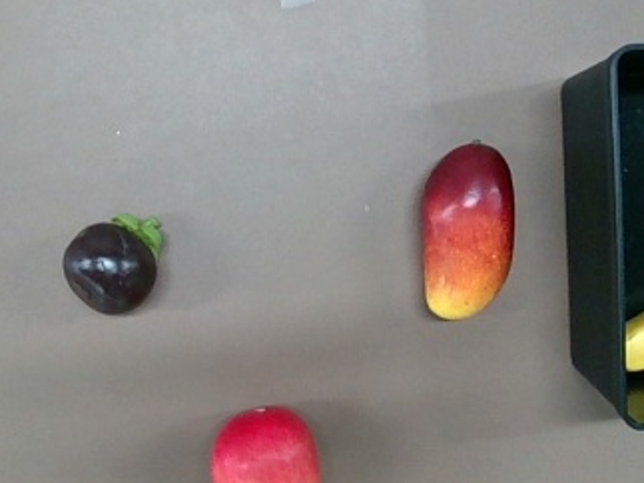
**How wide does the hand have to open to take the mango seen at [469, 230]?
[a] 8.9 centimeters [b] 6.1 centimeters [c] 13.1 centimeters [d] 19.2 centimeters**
[b]

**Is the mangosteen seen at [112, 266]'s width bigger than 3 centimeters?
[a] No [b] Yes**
[b]

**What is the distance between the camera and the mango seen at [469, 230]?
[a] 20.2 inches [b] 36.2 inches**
[a]

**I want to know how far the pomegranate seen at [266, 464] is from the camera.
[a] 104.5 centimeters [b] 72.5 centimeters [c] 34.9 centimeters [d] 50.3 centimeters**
[d]

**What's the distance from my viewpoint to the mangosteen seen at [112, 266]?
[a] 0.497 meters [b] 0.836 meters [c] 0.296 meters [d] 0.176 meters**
[a]

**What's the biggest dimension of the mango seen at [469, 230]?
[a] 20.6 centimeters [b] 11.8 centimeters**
[b]

